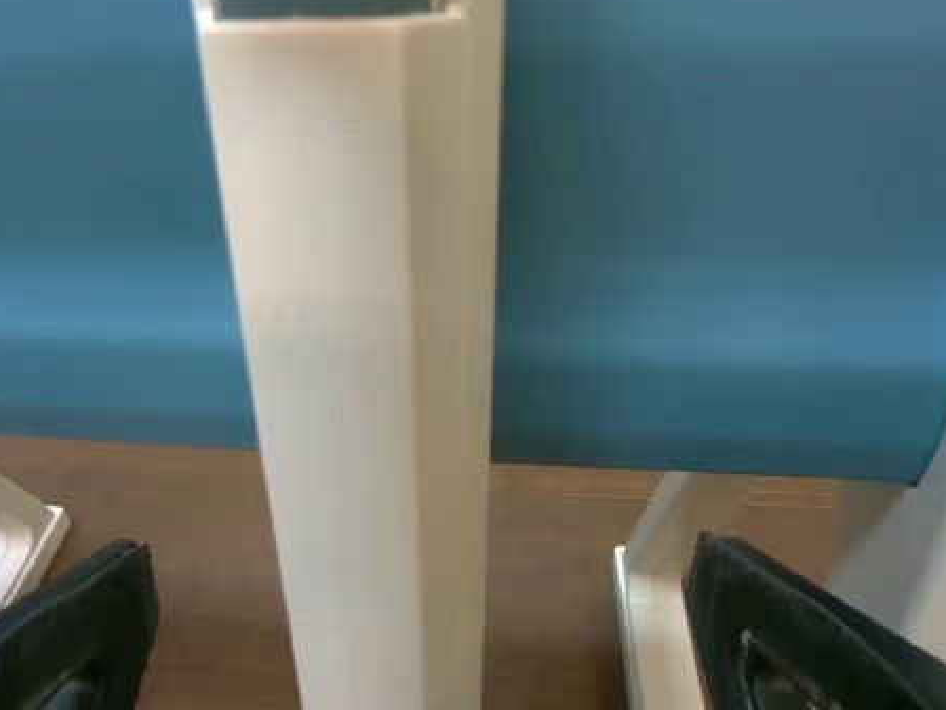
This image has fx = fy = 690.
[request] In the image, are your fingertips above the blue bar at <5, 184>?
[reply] no
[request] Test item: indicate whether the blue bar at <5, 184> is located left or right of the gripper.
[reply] left
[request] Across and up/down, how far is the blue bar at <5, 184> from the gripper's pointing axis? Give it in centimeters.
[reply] left: 6.0 cm; up: 4.7 cm
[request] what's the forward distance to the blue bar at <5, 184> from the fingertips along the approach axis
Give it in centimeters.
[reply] about 2.2 cm
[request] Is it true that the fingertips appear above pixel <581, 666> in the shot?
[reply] yes
